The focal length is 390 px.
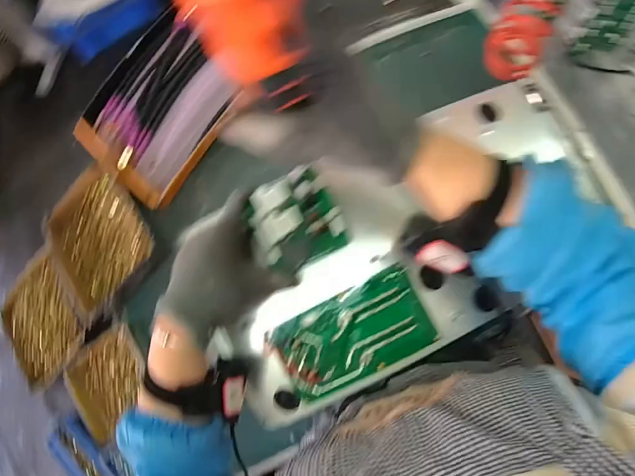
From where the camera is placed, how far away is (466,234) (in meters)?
0.265

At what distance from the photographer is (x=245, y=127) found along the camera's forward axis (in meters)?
0.212

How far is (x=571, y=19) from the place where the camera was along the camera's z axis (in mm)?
503

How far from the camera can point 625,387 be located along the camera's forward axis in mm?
169

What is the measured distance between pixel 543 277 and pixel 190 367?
1.014 ft

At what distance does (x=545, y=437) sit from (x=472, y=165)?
0.610 feet

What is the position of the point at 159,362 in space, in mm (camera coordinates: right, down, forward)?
(-152, 111, 330)

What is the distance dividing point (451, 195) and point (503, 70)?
0.385 metres

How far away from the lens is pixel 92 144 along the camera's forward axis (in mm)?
604

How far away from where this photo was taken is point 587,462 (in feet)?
0.470

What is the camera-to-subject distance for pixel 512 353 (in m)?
0.400

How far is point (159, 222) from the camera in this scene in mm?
594

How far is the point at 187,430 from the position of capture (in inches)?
12.21

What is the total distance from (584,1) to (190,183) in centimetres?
71.7

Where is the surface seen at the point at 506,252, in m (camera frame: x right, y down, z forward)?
(0.128, 0.011, 0.245)

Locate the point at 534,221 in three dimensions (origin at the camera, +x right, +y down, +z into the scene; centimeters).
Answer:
(14.5, -1.1, 23.3)
